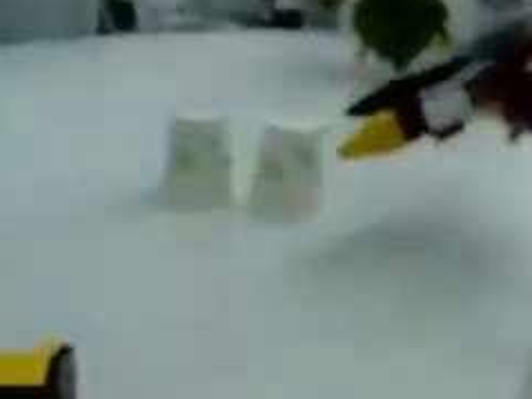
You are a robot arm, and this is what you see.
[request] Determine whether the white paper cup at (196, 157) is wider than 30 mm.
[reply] yes
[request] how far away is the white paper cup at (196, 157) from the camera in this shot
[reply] roughly 387 mm
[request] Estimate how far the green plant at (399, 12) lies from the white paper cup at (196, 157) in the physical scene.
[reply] roughly 540 mm
